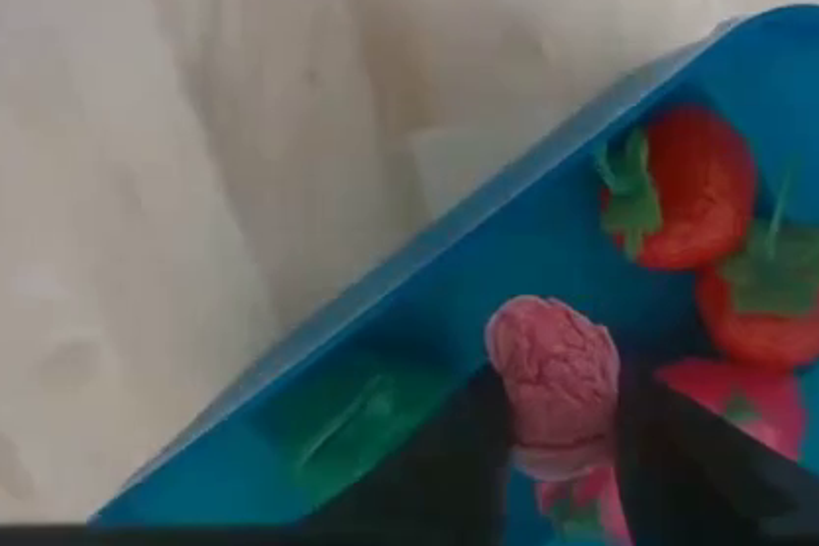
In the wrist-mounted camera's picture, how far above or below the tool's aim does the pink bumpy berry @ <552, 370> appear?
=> Up by 0.8 cm.
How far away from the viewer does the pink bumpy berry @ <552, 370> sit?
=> Roughly 9.7 cm.
